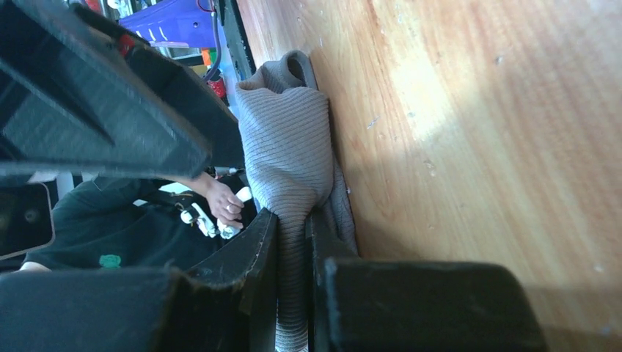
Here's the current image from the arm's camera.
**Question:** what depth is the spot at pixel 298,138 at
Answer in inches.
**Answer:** 4.9

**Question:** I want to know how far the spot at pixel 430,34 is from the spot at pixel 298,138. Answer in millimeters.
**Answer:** 69

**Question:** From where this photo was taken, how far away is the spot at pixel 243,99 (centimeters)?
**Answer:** 13.3

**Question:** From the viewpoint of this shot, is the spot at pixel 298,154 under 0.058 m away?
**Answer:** No.

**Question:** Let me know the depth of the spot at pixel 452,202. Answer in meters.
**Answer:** 0.072

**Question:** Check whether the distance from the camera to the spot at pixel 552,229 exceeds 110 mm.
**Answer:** No.

